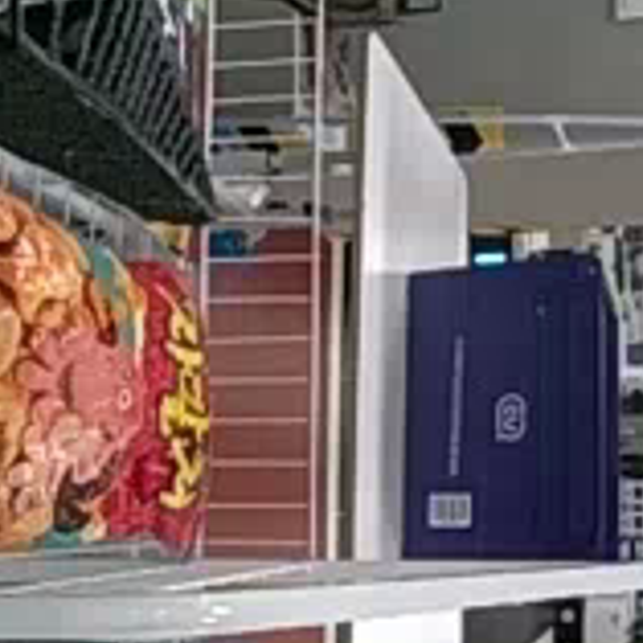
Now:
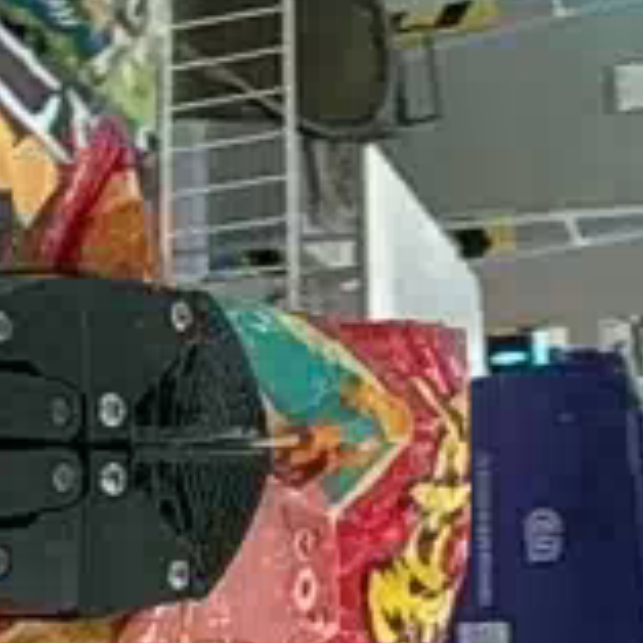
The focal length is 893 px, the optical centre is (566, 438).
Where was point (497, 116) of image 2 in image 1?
[496, 13]
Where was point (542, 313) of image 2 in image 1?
[527, 216]
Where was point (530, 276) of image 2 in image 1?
[518, 176]
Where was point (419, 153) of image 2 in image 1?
[417, 44]
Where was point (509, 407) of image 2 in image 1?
[485, 299]
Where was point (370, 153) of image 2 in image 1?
[372, 41]
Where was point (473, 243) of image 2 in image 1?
[463, 139]
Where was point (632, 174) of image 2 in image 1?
[625, 84]
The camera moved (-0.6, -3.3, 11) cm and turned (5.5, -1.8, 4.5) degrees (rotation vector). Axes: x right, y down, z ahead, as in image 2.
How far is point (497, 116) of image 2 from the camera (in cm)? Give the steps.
Same point in image 1: (496, 13)
Lens distortion: small
Corrected for the turn = (496, 13) rotated by (-5.5, 1.8, -4.5) degrees = (498, 120)
Disparity in y = 120 - 116 = 4 px, too small to triangulate
Estimated depth ~ 234.6 cm
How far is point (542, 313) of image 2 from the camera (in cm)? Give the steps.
Same point in image 1: (527, 216)
Lens distortion: small
Corrected for the turn = (527, 216) rotated by (-5.5, 1.8, -4.5) degrees = (542, 308)
Disparity in y = 308 - 313 = -5 px, too small to triangulate
Estimated depth ~ 282.5 cm
